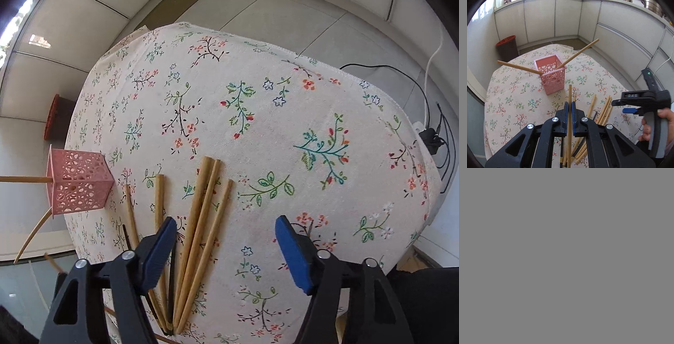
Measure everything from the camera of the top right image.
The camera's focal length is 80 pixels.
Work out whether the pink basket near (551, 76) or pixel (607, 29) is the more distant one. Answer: pixel (607, 29)
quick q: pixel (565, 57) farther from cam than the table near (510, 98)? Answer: Yes
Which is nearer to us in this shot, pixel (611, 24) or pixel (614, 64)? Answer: pixel (611, 24)
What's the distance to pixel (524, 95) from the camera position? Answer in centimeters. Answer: 25.1
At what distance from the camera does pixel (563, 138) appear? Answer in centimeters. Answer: 17.9
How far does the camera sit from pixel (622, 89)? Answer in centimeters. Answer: 29.8
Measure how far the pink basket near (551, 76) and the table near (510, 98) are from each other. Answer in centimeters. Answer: 19.7
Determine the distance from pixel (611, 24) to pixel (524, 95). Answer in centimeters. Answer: 93.5
